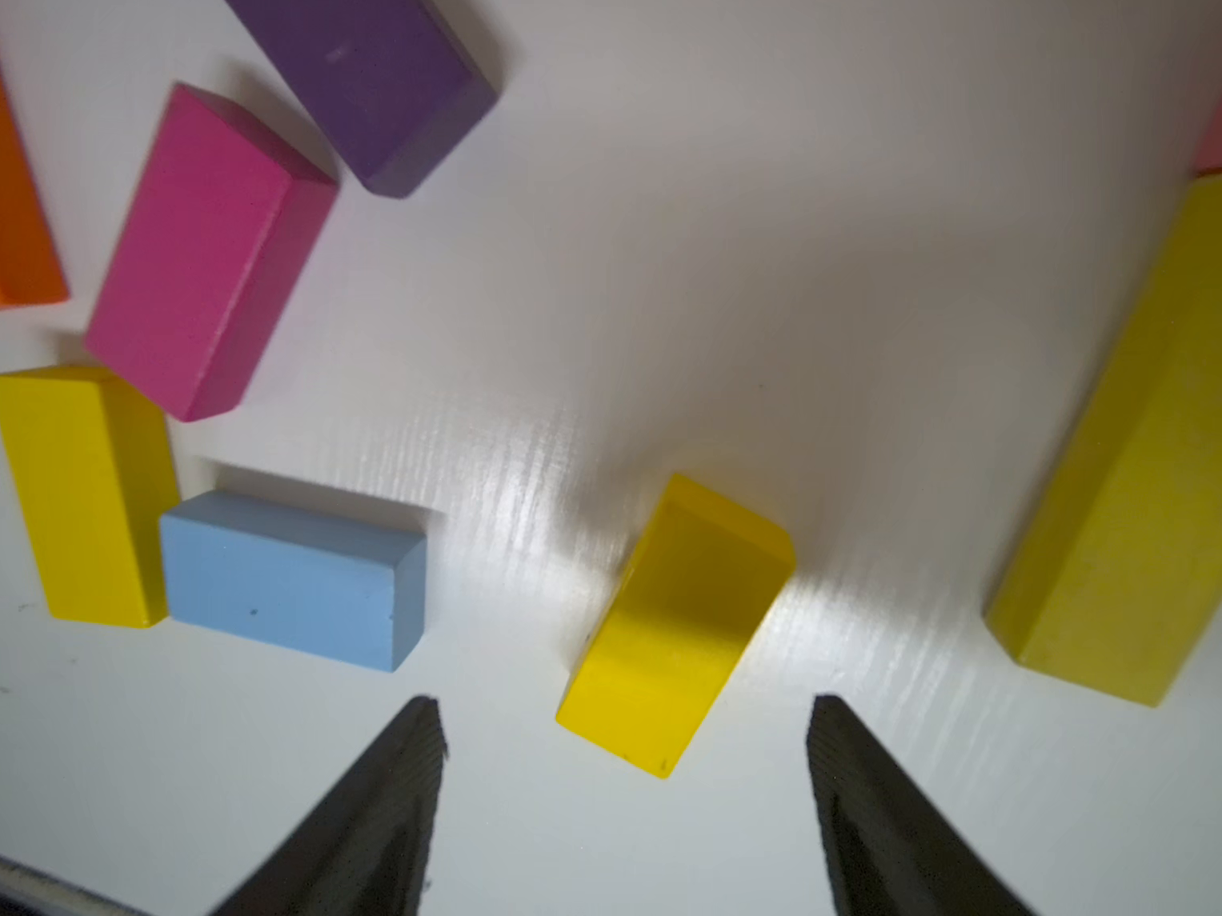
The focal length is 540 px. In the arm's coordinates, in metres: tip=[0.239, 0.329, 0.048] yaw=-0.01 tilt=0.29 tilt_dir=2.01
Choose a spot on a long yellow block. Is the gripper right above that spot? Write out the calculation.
Long yellow block: at (1188, 431)
Where the gripper would land: (630, 649)
Error right in the image ≈ 0.103 m
Error up in the image ≈ 0.049 m
Image right, in the arm's axes = (cos(yaw), sin(yaw)) = (cos(-0.01), sin(-0.01)) = (1.000, -0.010)
Image up, in the arm's axes = (-sin(yaw), cos(yaw)) = (0.010, 1.000)
Move = error right × image right + error up × image up = 0.103 × (1.000, -0.010) + 0.049 × (0.010, 1.000) = (0.103, 0.048) m
Goal = tip + move = (0.239, 0.329) + (0.103, 0.048) = (0.342, 0.377) m
Length of the move = √(0.103² + 0.048²) = 0.114 m
Lined up (within 0.02 m)? 0.114 ≥ 0.02, so no
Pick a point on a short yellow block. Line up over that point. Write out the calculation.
Short yellow block: at (675, 622)
Where the gripper would land: (630, 649)
Error right in the image ≈ 0.010 m
Error up in the image ≈ 0.006 m
Image right, in the arm's axes = (cos(yaw), sin(yaw)) = (cos(-0.01), sin(-0.01)) = (1.000, -0.010)
Image up, in the arm's axes = (-sin(yaw), cos(yaw)) = (0.010, 1.000)
Move = error right × image right + error up × image up = 0.010 × (1.000, -0.010) + 0.006 × (0.010, 1.000) = (0.010, 0.006) m
Goal = tip + move = (0.239, 0.329) + (0.010, 0.006) = (0.249, 0.335) m
Length of the move = √(0.010² + 0.006²) = 0.012 m
Lined up to begin with (within 0.02 m)? 0.012 < 0.02, so yes
